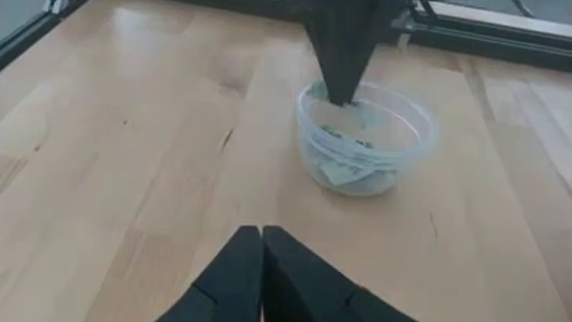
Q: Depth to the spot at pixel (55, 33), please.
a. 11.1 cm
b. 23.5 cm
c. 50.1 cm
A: c
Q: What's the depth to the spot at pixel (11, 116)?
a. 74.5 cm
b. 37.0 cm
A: b
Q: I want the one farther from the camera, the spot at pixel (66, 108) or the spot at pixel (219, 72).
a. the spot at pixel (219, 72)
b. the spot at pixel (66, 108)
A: a
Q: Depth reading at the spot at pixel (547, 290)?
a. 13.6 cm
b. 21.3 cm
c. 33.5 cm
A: c
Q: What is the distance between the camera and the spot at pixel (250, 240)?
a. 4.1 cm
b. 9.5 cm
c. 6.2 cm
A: b
